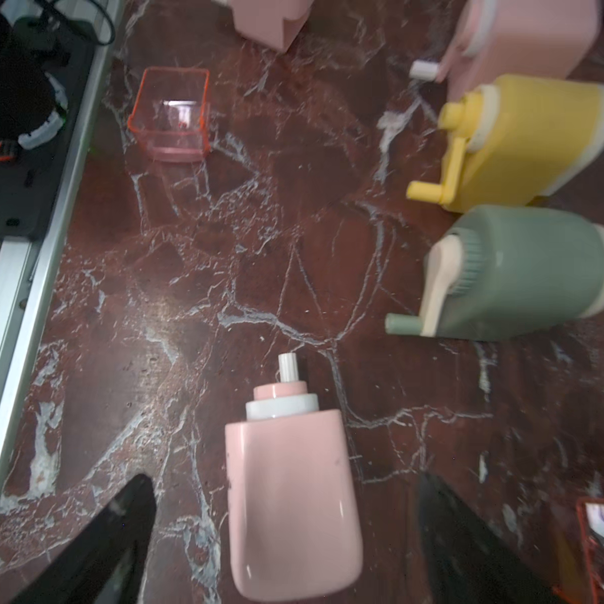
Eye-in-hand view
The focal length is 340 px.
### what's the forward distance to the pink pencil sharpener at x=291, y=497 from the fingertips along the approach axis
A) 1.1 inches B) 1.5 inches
A

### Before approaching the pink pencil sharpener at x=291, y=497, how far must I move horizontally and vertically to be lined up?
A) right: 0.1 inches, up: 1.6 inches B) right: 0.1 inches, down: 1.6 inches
B

